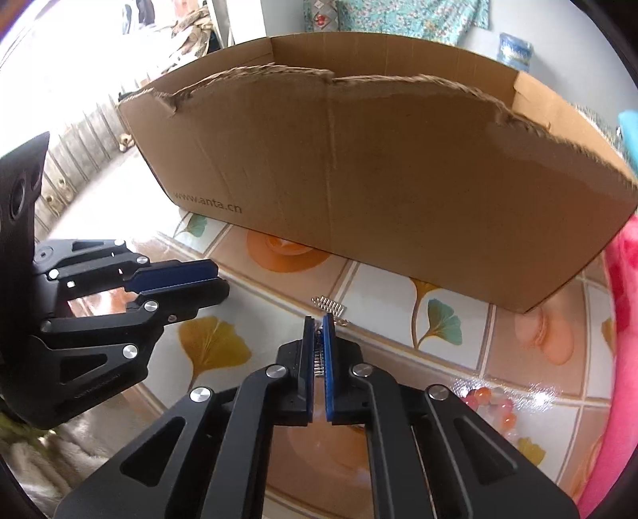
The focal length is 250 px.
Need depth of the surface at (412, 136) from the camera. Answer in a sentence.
The range from the camera to the surface at (412, 136) is 69 millimeters.
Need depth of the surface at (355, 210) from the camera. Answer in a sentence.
The range from the camera to the surface at (355, 210) is 112 millimeters.
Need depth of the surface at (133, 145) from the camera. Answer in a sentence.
The range from the camera to the surface at (133, 145) is 1512 millimeters.
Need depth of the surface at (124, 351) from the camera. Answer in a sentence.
The range from the camera to the surface at (124, 351) is 73 millimeters.
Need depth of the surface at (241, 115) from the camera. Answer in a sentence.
The range from the camera to the surface at (241, 115) is 86 millimeters.
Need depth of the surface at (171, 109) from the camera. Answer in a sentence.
The range from the camera to the surface at (171, 109) is 91 millimeters.
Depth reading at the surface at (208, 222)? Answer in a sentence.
The camera sees the surface at (208, 222) at a depth of 182 millimeters.
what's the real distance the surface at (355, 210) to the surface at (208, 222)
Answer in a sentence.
The surface at (208, 222) lies at a distance from the surface at (355, 210) of about 126 millimeters.
